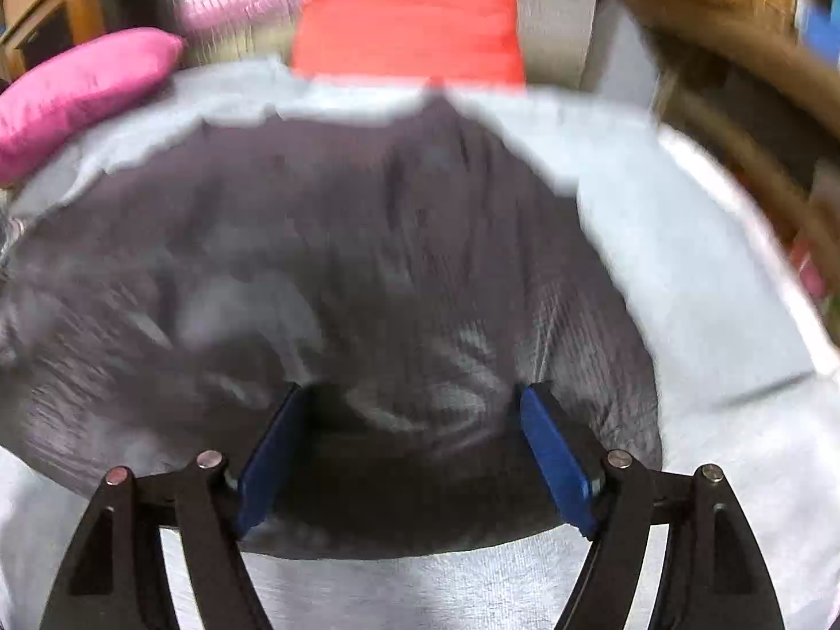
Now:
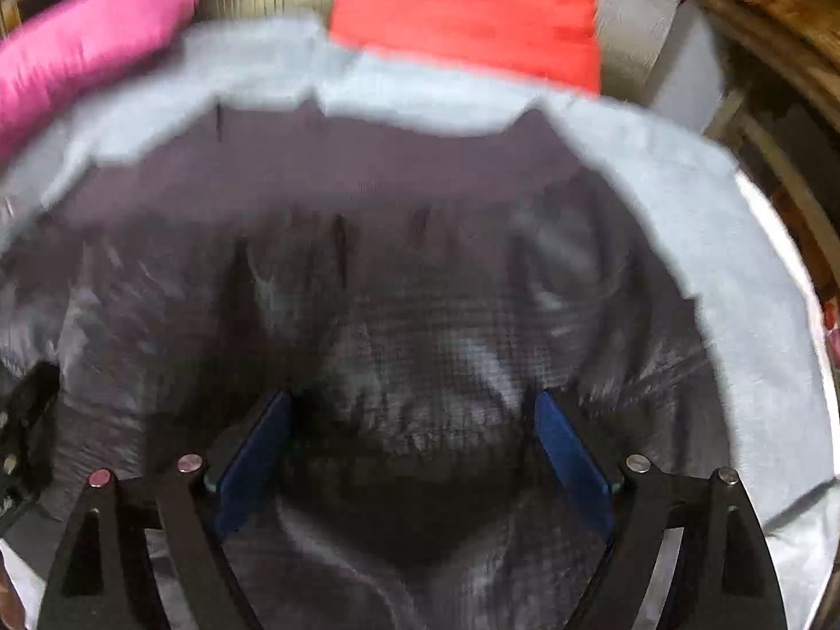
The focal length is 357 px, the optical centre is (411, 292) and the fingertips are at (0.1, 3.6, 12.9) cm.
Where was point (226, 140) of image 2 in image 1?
[212, 147]
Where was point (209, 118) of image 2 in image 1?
[197, 132]
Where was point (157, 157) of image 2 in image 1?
[157, 162]
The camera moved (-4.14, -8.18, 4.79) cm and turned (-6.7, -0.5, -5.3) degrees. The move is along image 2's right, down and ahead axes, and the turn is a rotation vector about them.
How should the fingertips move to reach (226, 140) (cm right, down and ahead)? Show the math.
In image 1: (212, 147)
Lens distortion: too large to triangulate
Depth by eye ≈ 22.0 cm
Right of the camera ≈ -13.7 cm
Down from the camera ≈ -11.2 cm
From the fingertips = (right, down, depth) - fingertips = (-13.7, -11.2, 22.0) - (0.1, 3.6, 12.9) = (-13.8, -14.8, 9.1) cm
Is that point where the fingertips would close? no
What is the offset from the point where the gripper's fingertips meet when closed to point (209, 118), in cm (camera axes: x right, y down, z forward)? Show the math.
In image 1: (197, 132)
Lens distortion: too large to triangulate
Depth by eye ≈ 23.2 cm
Right of the camera ≈ -16.6 cm
Down from the camera ≈ -14.3 cm
From the fingertips = (right, down, depth) - fingertips = (-16.6, -14.3, 23.2) - (0.1, 3.6, 12.9) = (-16.7, -17.9, 10.3) cm
Is that point where the fingertips would close? no
